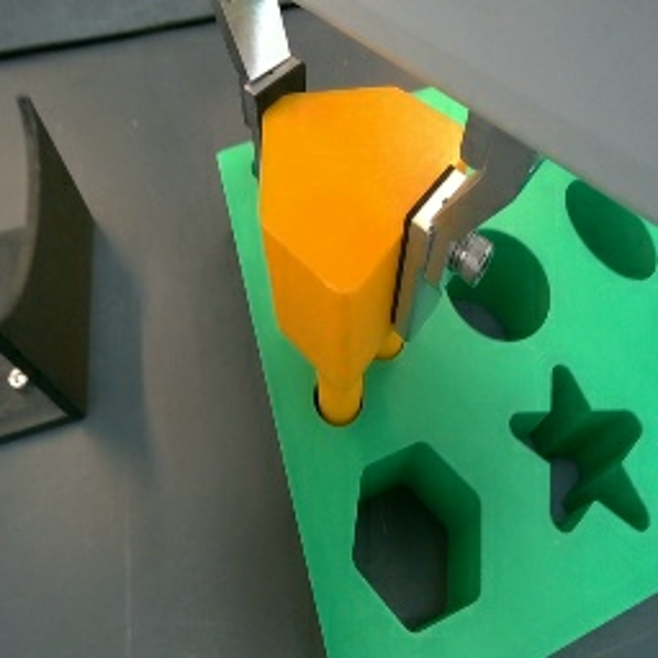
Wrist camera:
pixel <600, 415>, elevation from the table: 46 mm.
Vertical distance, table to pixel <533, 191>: 49 mm.
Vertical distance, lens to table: 208 mm.
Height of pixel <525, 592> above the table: 50 mm.
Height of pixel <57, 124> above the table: 0 mm.
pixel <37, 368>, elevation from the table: 45 mm.
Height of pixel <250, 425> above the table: 0 mm.
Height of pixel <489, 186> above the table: 142 mm.
